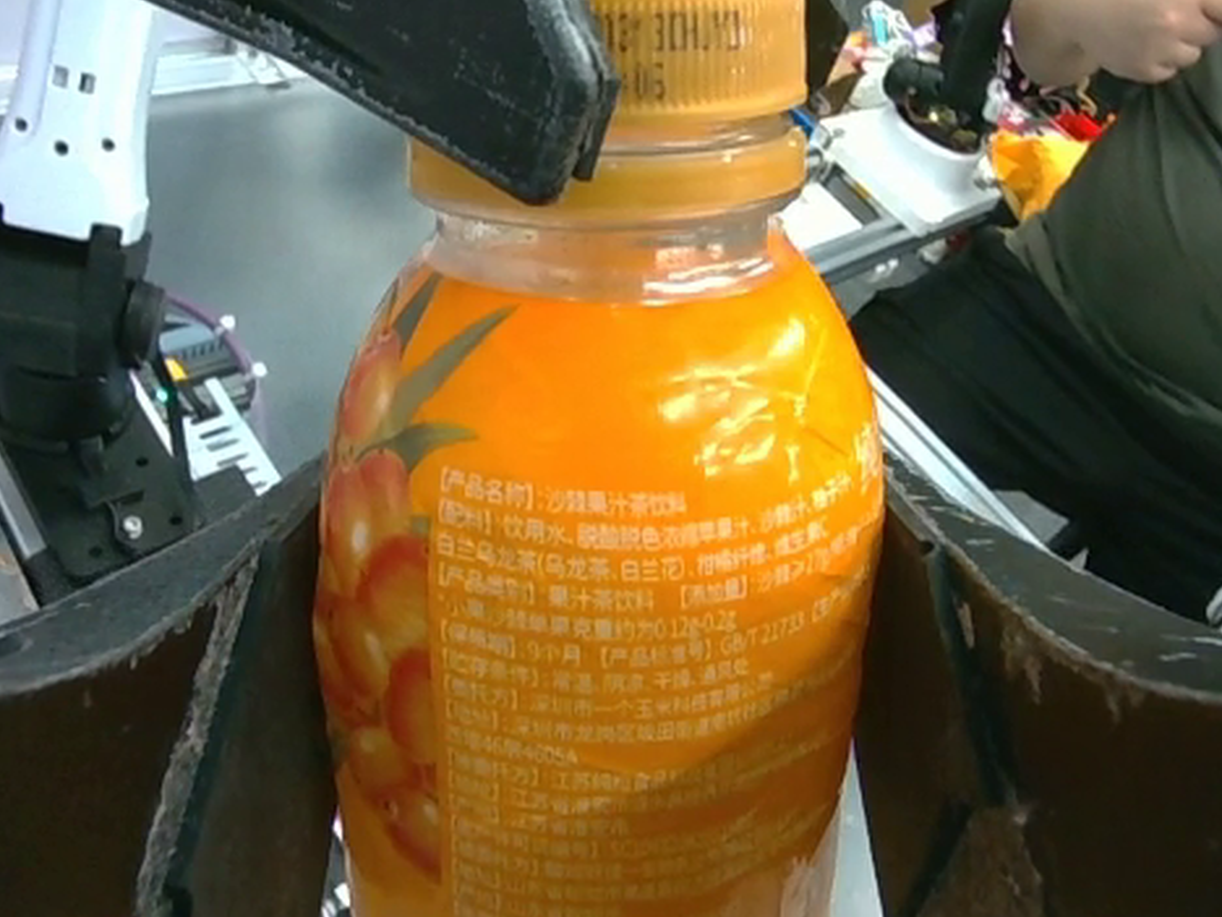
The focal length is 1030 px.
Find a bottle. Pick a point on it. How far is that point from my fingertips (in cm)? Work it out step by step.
Where the fingertips would meet: pixel (604, 434), depth ≈ 14.9 cm
Bottle: pixel (604, 500), depth ≈ 8.8 cm
Ahead = object depth - fingertip depth = 8.8 - 14.9 = -6.1 cm
Right of the fingertips ≈ 0.1 cm
Down from the fingertips ≈ -0.2 cm
Total distance = sqrt(ahead^2 + right^2 + down^2) = sqrt((-6.1)^2 + 0.1^2 + (-0.2)^2) = 6.1 cm
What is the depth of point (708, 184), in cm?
9.4
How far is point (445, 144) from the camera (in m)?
0.087
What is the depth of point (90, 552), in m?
0.492
